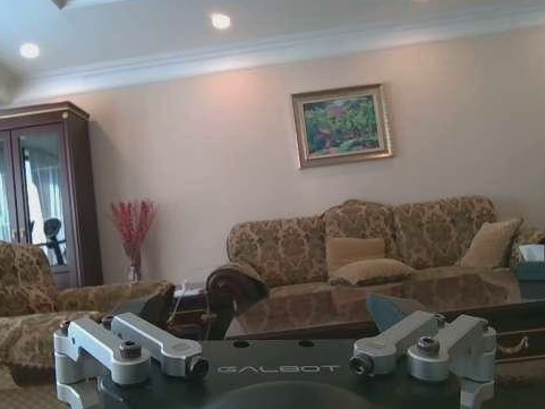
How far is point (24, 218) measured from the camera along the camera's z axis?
337.8 cm

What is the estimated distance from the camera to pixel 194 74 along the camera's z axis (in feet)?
12.721

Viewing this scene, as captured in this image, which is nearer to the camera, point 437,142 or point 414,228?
point 414,228

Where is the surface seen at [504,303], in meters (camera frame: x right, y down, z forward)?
(0.826, 0.352, 1.647)

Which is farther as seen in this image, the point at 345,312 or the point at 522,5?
the point at 522,5

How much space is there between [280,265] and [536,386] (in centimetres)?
175.9

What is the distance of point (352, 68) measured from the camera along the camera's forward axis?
12.762 feet

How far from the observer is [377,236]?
3486mm

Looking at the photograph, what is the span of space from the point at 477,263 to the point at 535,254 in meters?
1.124

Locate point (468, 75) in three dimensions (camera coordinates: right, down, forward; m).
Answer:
(1.660, -1.098, 3.887)

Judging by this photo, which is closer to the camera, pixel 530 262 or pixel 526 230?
pixel 530 262

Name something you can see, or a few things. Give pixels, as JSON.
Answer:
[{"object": "table", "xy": [410, 301]}]

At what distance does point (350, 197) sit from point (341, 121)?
2.135 feet

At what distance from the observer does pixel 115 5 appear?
295.3cm

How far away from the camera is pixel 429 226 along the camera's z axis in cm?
346.4

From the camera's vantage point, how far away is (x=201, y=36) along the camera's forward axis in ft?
11.938

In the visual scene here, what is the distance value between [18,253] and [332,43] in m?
2.996

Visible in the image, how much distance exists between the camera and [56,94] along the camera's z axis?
3842mm
